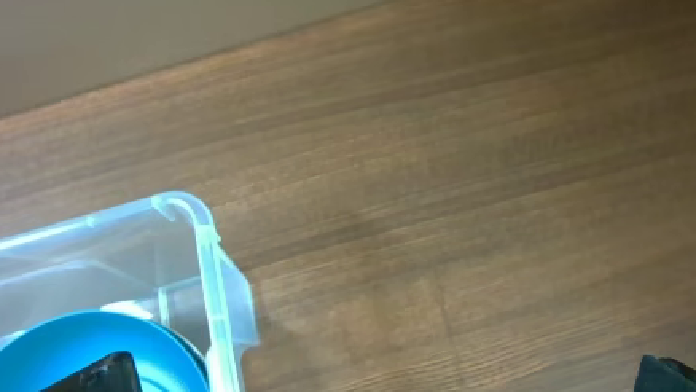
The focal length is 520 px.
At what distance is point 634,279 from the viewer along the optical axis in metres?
0.406

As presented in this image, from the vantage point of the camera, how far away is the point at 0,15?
44.5cm

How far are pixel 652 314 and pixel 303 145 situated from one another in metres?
0.335

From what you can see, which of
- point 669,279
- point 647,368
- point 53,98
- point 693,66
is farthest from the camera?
point 53,98

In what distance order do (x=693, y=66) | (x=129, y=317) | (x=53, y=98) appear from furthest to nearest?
(x=53, y=98) → (x=693, y=66) → (x=129, y=317)

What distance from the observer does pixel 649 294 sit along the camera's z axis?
0.400m

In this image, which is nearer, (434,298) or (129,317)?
(129,317)

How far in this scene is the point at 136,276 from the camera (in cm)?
41.3

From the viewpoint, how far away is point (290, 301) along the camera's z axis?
0.441 metres

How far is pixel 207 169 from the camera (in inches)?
19.56

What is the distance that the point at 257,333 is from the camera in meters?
0.435

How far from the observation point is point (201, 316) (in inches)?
17.41

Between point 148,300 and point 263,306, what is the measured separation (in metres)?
0.096

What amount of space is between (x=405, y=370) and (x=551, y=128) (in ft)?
0.835

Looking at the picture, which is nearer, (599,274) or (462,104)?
(599,274)

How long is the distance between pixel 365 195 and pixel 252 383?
181 millimetres

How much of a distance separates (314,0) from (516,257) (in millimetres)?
315

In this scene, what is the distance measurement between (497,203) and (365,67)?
0.189m

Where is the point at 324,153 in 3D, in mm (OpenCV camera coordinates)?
(-21, -39, 487)

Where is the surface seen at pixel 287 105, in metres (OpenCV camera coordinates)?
(-0.057, -0.088, 0.511)

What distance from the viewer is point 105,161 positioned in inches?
20.27

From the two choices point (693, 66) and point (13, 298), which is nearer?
point (13, 298)

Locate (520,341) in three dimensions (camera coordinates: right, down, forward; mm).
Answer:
(138, 116, 402)
